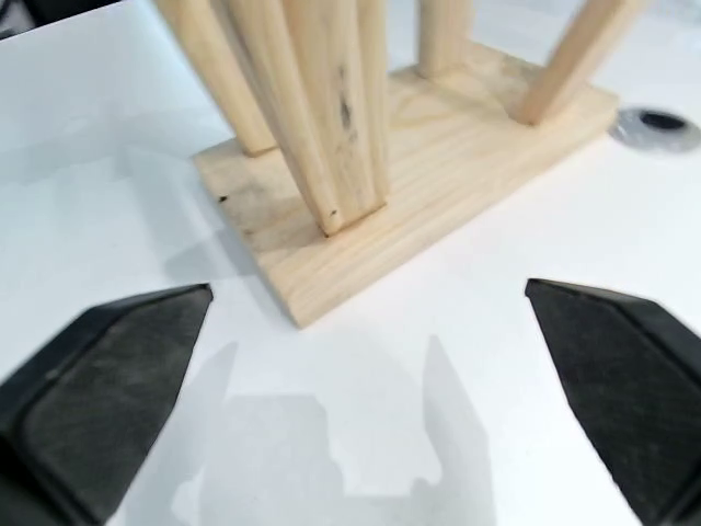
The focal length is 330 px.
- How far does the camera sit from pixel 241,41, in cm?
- ~9 cm
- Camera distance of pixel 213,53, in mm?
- ~165 mm
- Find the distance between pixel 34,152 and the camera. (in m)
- ~0.27 m
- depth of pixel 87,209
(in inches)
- ~9 in
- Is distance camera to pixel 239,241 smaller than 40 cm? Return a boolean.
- true
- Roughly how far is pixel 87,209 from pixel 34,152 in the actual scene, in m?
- ~0.12 m
